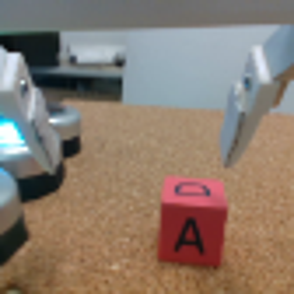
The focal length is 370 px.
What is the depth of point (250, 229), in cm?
22.9
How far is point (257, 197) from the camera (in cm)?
26.8
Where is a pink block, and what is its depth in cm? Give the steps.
Pixel: (194, 211)
Edge pixels: (189, 259), (196, 179)
Apparent size = √((196 − 189)² + (259 − 179)²) = 80 px
Physical size ≈ 4.2 cm
Distance from the camera = focal length × physical size / apparent size = 370 × 4.2 / 80 = 19.4 cm
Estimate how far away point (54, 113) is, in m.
0.320
